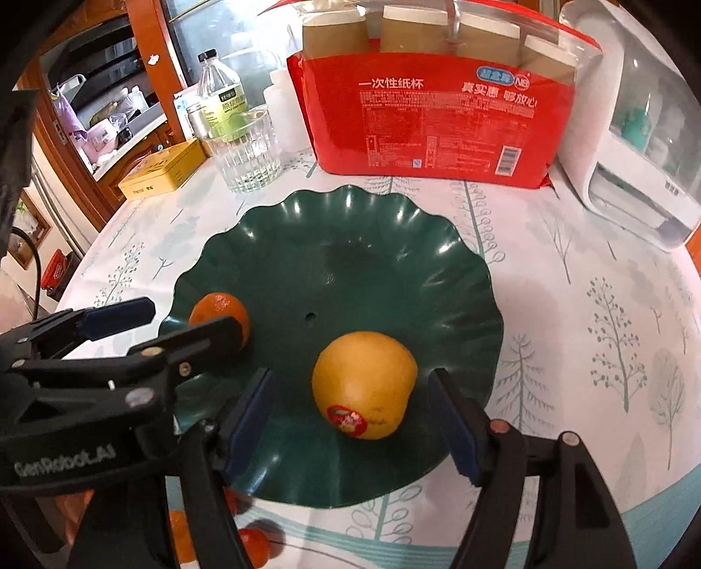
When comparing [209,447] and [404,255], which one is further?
[404,255]

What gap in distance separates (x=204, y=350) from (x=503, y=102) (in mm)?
284

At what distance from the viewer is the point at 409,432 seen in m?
0.131

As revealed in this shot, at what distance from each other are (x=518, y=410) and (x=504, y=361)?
3.6 centimetres

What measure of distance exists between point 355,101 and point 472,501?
31.8 cm

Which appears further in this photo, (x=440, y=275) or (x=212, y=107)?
(x=212, y=107)

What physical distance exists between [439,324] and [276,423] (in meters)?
0.120

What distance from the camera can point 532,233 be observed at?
0.214 metres

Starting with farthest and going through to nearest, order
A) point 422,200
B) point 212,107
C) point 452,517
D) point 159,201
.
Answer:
point 159,201 → point 212,107 → point 422,200 → point 452,517

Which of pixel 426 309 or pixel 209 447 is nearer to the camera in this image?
pixel 209 447

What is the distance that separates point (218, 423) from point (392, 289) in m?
0.144

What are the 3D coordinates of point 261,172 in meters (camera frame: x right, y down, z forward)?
(-0.110, -0.157, 0.286)

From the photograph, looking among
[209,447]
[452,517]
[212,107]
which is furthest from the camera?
[212,107]

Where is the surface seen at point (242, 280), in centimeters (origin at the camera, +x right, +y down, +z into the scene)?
(-9.1, -1.7, 21.0)

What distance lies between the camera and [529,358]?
15.6 centimetres

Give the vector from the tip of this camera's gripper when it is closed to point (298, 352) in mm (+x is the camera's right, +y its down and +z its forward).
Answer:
(-36, -3, 44)

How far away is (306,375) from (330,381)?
50 mm

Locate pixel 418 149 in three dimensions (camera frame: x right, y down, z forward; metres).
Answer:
(0.068, -0.155, 0.235)

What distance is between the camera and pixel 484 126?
0.631 feet

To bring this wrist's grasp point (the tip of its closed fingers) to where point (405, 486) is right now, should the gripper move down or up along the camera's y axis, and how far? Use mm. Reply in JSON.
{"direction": "down", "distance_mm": 55}

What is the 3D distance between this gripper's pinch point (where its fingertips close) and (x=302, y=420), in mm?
52

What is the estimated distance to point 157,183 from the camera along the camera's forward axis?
1.094 ft

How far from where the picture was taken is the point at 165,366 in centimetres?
6.7

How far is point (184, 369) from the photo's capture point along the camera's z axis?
76 millimetres

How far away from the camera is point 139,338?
0.661 ft

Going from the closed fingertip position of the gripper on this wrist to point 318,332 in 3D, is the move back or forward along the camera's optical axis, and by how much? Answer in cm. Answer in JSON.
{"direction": "forward", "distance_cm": 4.9}

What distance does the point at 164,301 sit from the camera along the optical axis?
8.69 inches
